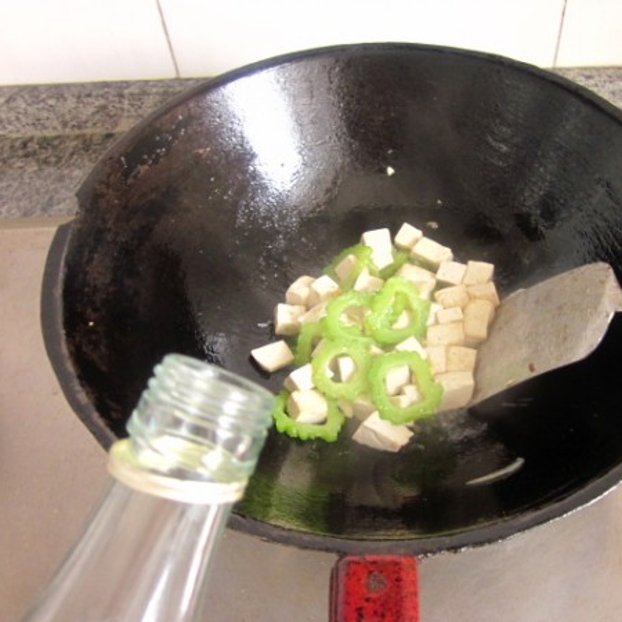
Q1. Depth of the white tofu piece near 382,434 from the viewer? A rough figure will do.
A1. 55 cm.

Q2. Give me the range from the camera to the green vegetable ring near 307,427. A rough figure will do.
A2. 56 cm.

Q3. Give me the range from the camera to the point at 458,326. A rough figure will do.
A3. 60 cm.

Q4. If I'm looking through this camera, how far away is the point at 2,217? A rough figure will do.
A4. 68 cm.

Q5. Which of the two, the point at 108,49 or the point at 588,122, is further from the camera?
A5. The point at 108,49.

